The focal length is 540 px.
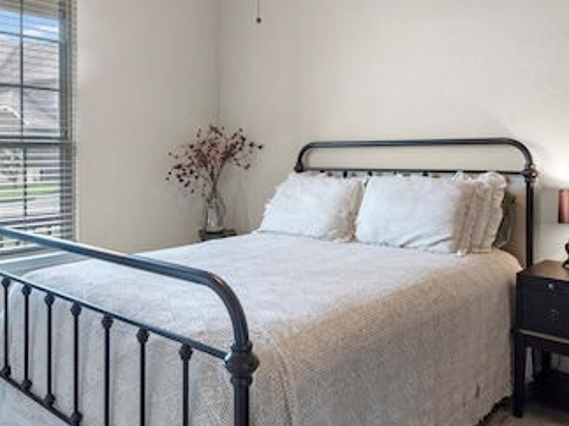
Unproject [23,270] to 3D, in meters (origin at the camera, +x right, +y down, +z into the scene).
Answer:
(-1.56, 0.33, 3.22)

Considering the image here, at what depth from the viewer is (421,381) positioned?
196 cm

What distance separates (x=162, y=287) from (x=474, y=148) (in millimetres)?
2056

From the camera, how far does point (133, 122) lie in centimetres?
376

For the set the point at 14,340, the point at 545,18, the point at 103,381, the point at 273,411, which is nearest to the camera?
the point at 273,411

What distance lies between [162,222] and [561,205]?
2658mm

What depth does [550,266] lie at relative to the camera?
2718 mm

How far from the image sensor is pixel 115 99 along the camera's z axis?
3625mm

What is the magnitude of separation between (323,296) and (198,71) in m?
2.88

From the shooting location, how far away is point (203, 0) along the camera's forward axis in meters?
4.19

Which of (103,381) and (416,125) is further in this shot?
(416,125)

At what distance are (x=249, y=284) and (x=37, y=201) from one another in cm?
198

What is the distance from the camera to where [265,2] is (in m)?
3.97

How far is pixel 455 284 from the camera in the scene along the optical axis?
2.27m

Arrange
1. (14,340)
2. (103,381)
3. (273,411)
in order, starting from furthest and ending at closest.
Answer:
(14,340) > (103,381) > (273,411)

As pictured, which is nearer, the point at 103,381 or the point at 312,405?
the point at 312,405

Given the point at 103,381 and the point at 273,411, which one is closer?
the point at 273,411

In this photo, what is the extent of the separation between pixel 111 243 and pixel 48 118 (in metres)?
0.95

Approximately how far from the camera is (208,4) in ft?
13.9

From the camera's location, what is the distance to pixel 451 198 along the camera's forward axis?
2764 millimetres

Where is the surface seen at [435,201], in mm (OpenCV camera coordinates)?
(765, -70, 2782)

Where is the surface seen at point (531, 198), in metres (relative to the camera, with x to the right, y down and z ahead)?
(1.28, -0.09, 2.88)

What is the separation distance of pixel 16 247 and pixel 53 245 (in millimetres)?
1645
